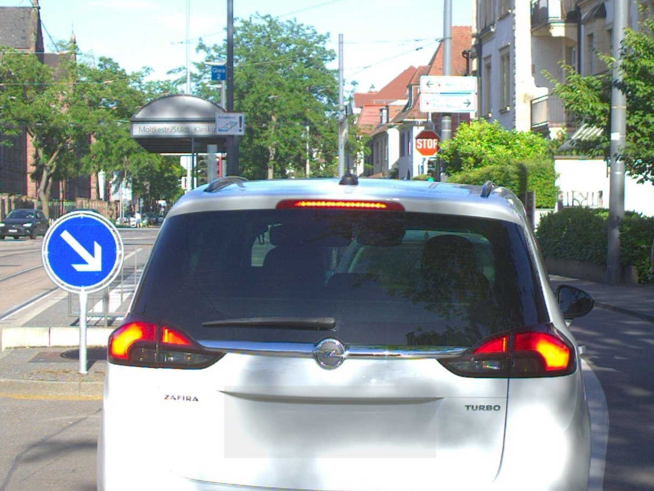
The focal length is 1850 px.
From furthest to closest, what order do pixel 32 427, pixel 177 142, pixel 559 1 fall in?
pixel 559 1, pixel 177 142, pixel 32 427

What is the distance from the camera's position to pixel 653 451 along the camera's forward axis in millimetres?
12027

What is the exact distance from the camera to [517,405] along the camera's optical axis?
624 cm

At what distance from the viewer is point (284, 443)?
6.30 meters

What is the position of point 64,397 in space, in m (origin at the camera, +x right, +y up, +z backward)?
(-2.09, -1.20, -14.66)

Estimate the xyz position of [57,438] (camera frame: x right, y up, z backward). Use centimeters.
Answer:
(-176, -125, -1206)

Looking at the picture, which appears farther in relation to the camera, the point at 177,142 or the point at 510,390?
the point at 177,142

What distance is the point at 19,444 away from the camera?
38.5 ft

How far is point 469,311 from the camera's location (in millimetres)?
6302

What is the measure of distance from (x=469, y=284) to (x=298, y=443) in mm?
794

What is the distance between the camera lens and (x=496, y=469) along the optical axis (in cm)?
628

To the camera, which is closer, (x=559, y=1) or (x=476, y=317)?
(x=476, y=317)

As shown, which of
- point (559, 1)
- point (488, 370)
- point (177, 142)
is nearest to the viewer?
point (488, 370)

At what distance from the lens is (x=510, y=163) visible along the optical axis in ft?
187

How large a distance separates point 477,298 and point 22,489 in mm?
4344

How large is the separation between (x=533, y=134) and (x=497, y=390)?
53.8m

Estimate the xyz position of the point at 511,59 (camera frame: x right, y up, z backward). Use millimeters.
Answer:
(7158, 7122, -71418)

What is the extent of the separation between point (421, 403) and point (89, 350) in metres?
11.6

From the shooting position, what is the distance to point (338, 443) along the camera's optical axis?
626cm

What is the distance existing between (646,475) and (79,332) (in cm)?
798

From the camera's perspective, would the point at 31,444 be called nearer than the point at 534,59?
Yes

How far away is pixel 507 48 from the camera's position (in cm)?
7279

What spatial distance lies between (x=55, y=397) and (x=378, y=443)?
8.52 m
